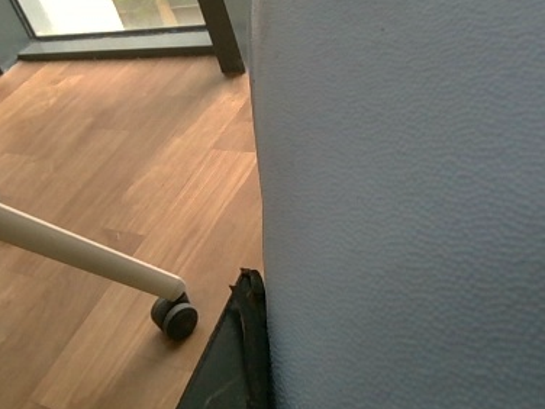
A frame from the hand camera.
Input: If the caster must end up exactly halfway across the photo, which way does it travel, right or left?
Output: Right.
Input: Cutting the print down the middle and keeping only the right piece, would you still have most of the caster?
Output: No.
